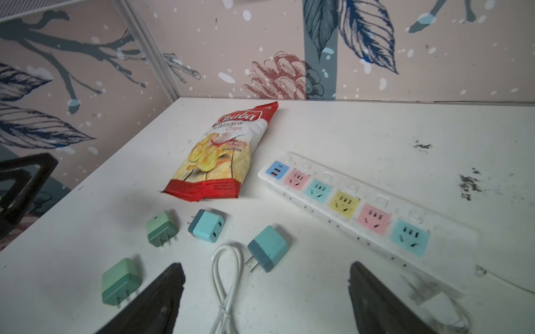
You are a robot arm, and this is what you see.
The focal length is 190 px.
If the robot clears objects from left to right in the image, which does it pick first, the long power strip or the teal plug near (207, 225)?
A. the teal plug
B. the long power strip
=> A.
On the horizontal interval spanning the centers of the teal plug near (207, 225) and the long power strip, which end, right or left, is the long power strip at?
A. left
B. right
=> B.
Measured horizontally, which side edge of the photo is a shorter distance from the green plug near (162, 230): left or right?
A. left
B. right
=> A.
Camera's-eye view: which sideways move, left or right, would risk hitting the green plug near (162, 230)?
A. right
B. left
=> B.
